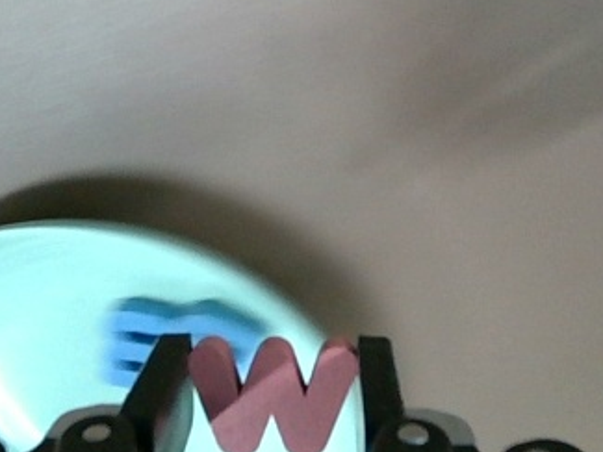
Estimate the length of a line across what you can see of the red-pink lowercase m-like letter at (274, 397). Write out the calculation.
Real span ≈ 3.0 cm
Edges: (201, 397), (344, 397)
Span in pixels = 344 − 201 = 143 px
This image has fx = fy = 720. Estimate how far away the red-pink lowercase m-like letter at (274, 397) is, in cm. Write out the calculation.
Distance = focal length × real span / span in pixels = 720 × 3.0 / 143 = 15.1 cm
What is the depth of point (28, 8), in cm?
23.1
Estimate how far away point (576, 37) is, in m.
0.220
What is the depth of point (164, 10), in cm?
22.8
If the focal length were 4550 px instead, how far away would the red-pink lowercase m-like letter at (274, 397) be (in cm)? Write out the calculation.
Distance = focal length × real span / span in pixels = 4550 × 3.0 / 143 = 95.5 cm
